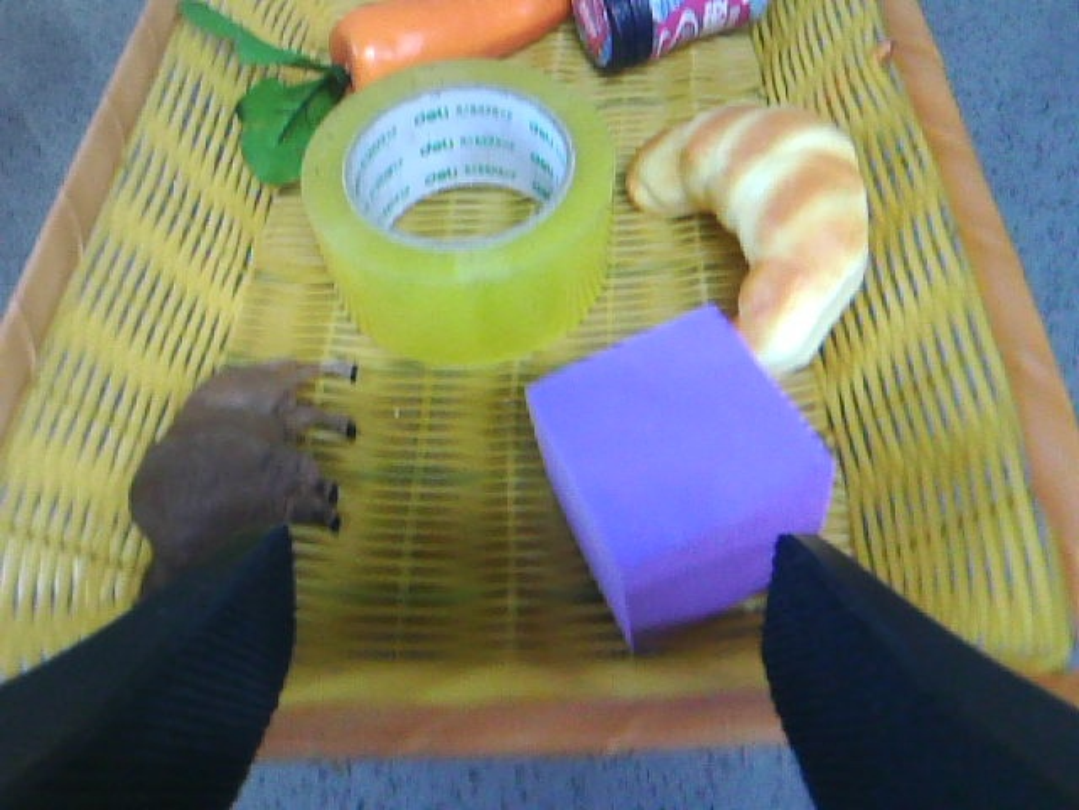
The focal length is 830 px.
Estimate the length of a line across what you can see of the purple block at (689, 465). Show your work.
Real size ≈ 7.9 cm
Opposite edges: (631, 337), (748, 596)
Apparent size = sqrt((748 - 631)^2 + (596 - 337)^2) = 284 px
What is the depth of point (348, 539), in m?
0.262
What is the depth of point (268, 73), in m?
0.346
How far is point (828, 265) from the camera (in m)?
0.266
